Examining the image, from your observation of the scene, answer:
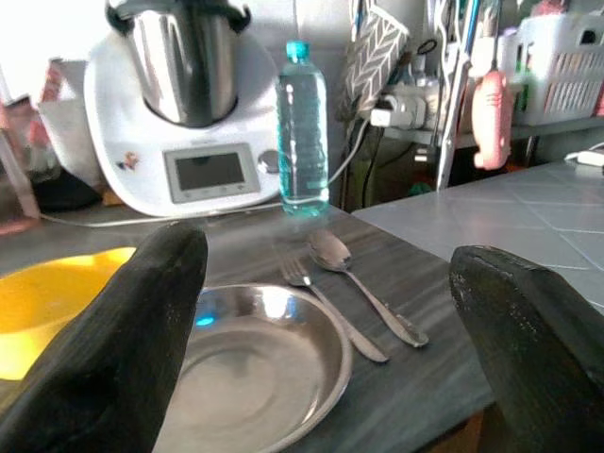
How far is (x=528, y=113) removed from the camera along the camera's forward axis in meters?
0.722

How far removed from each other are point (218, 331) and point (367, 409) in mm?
119

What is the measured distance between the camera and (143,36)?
523mm

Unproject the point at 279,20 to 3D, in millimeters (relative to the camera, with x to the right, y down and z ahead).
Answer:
(-54, -442, 828)

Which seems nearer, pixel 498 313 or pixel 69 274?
pixel 498 313

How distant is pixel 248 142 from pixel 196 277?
0.513 meters

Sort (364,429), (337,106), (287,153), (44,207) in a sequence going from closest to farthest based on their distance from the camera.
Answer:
(364,429) → (287,153) → (44,207) → (337,106)

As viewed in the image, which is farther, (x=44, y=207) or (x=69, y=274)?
(x=44, y=207)

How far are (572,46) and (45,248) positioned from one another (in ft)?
2.988

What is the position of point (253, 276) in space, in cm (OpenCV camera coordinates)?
(-5.1, 5.3, 37.9)

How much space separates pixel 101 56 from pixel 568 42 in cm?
79.2

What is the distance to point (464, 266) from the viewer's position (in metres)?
0.094

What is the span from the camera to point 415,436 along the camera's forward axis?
217 millimetres

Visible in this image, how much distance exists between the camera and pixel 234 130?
587mm

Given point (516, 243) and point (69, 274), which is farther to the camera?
point (516, 243)

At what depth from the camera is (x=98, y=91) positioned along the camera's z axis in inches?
21.74

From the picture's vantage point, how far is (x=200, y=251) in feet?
0.311

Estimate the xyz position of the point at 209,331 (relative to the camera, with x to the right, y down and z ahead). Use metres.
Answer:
(-0.071, 0.080, 0.282)

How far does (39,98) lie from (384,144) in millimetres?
618

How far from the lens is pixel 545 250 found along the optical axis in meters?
0.414

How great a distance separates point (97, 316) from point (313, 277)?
1.043 feet

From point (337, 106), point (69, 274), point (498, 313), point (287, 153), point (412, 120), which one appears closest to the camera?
point (498, 313)

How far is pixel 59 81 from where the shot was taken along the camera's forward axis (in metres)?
0.635
